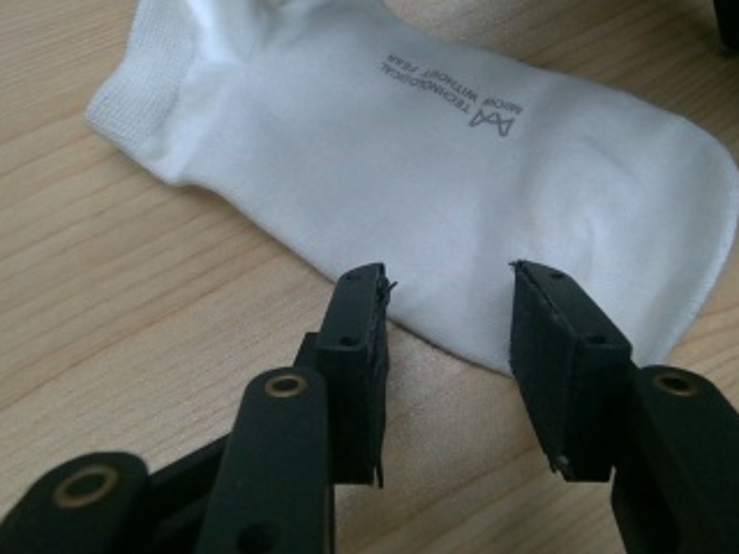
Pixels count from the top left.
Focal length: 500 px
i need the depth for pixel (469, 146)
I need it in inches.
The camera is separated from pixel (469, 146) by 5.1 inches.

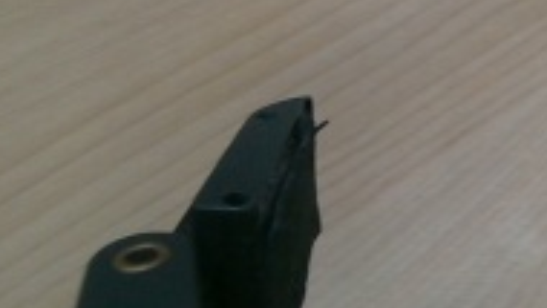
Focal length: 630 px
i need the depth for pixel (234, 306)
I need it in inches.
The camera is separated from pixel (234, 306) by 2.9 inches.

